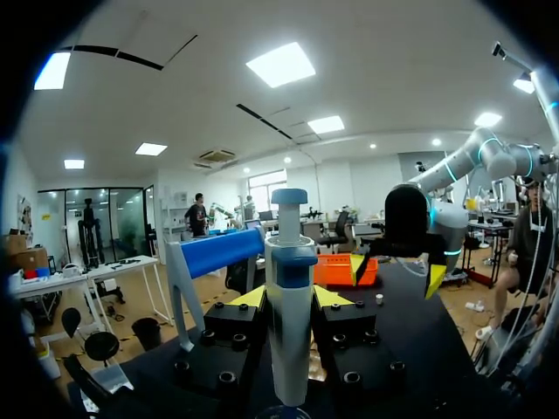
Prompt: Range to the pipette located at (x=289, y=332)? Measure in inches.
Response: About 3.3in.

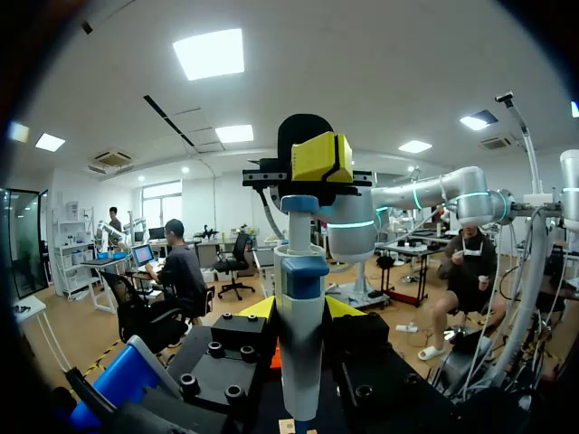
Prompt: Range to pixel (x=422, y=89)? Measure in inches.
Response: About 58.9in.

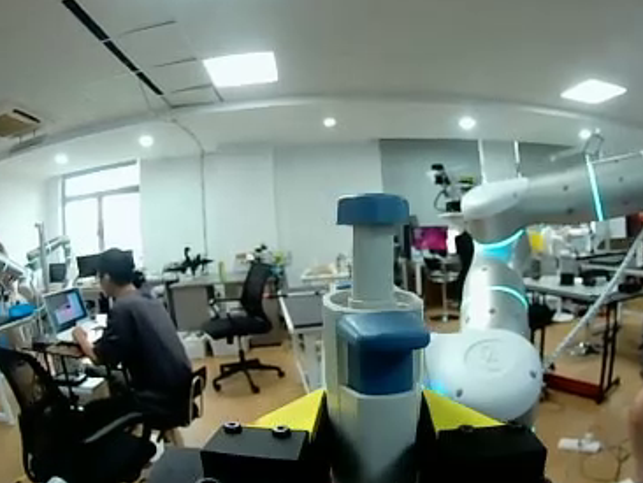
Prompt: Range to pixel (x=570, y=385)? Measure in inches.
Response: About 77.2in.

